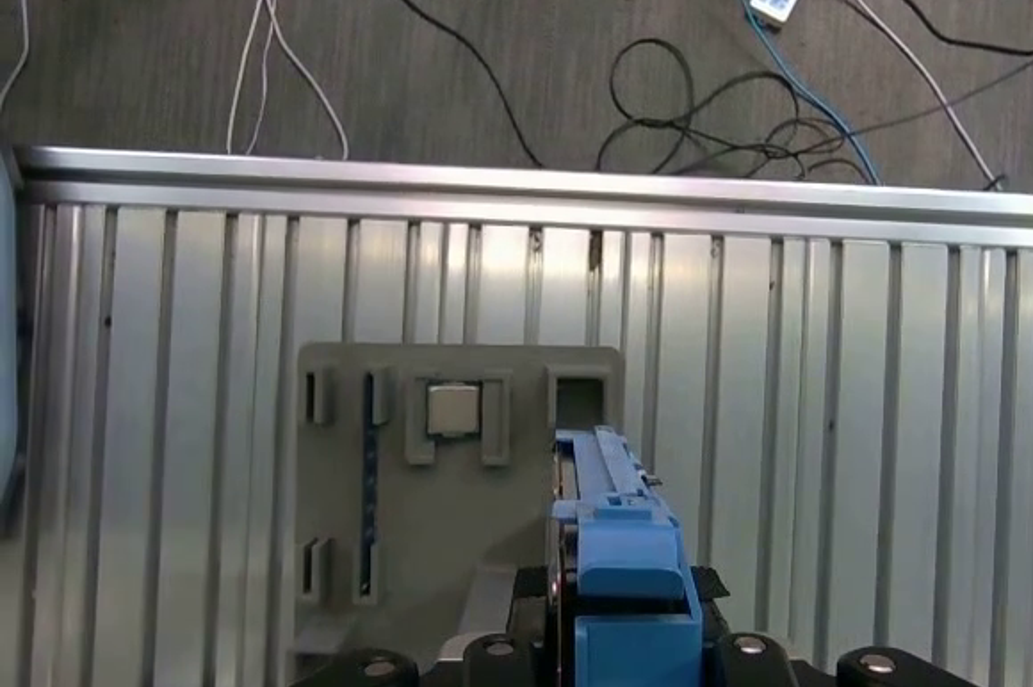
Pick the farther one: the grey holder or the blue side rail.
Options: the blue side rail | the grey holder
the grey holder
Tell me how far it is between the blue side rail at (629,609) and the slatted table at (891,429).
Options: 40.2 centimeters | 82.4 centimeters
40.2 centimeters
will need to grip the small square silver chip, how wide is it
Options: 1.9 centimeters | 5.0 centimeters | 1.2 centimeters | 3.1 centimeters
3.1 centimeters
